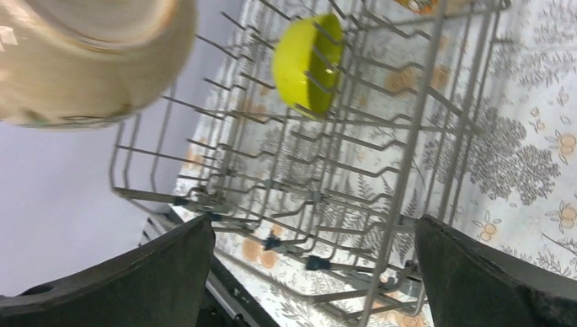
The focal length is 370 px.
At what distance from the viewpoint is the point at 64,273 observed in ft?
2.301

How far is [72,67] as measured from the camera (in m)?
0.134

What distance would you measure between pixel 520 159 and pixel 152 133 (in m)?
0.610

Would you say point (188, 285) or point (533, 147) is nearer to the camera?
point (188, 285)

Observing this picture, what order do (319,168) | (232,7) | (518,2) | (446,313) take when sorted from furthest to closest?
(232,7) → (319,168) → (518,2) → (446,313)

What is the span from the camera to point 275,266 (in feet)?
1.597

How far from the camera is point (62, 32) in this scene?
0.126 meters

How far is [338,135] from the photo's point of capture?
1.464ft

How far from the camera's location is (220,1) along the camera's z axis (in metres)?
0.692

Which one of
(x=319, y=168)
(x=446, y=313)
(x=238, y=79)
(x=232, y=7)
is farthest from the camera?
(x=232, y=7)

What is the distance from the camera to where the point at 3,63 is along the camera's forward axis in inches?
5.17

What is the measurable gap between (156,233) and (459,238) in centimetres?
70.9

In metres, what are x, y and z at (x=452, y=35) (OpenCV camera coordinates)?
(0.172, -0.133, 0.372)

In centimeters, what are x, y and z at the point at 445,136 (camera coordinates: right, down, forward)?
(15.8, -2.7, 35.6)

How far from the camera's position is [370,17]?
0.445 metres

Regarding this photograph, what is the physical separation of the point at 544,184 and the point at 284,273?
1.029 feet

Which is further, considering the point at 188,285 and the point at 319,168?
the point at 319,168

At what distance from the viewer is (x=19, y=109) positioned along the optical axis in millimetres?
148

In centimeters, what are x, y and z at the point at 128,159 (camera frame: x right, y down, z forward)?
(-27.3, -0.6, 64.5)

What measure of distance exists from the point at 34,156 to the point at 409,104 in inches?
22.64

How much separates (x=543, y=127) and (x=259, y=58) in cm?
42.7

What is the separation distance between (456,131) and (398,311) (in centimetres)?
18.8

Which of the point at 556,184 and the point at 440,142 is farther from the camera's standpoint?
the point at 440,142
